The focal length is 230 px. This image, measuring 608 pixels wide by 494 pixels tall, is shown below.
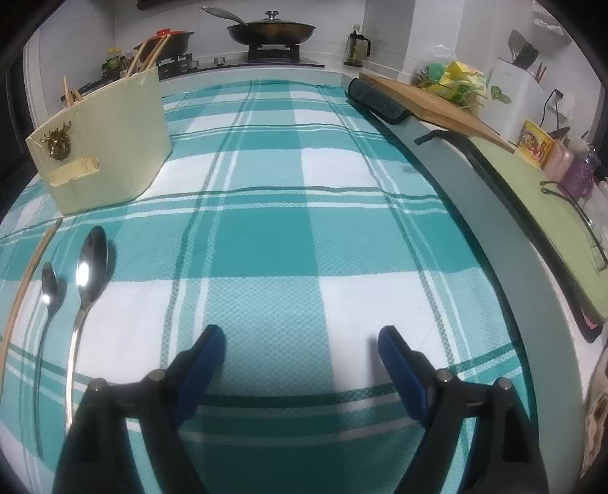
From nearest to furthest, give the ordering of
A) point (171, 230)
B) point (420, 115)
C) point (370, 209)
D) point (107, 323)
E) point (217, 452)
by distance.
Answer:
point (217, 452)
point (107, 323)
point (171, 230)
point (370, 209)
point (420, 115)

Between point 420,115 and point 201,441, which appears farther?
point 420,115

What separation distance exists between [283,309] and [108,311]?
5.04 inches

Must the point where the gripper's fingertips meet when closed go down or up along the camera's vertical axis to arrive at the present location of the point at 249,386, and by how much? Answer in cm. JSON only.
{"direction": "down", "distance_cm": 2.9}

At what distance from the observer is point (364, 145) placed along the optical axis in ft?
0.935

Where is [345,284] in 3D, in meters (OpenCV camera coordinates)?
(0.030, 0.014, 0.152)

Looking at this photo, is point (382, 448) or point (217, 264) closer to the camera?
point (382, 448)

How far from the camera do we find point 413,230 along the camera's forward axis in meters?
0.188

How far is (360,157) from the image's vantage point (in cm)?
25.8

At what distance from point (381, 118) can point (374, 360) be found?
0.365 metres

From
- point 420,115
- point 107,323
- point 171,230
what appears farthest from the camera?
point 420,115

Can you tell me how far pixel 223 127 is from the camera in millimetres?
299

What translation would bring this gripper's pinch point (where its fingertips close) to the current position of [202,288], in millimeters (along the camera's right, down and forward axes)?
(-65, -20, 13)

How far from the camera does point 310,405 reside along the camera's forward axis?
0.347 ft

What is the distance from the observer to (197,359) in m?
0.079

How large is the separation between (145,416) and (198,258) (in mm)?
124

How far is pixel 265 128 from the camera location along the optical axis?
29.5 cm

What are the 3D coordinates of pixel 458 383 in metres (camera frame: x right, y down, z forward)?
(0.059, 0.045, 0.064)

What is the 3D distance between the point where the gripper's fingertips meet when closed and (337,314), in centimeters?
2.4

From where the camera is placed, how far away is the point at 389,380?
0.114 metres

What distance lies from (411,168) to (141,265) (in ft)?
1.029

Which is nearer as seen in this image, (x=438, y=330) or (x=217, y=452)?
(x=217, y=452)

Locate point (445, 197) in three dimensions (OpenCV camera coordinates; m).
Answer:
(0.169, -0.076, 0.225)

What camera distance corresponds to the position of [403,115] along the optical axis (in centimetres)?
25.3

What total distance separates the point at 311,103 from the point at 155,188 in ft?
1.175

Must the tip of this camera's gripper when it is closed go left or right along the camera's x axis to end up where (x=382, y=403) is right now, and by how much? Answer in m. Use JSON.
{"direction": "right", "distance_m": 0.045}

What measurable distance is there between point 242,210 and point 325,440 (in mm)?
175
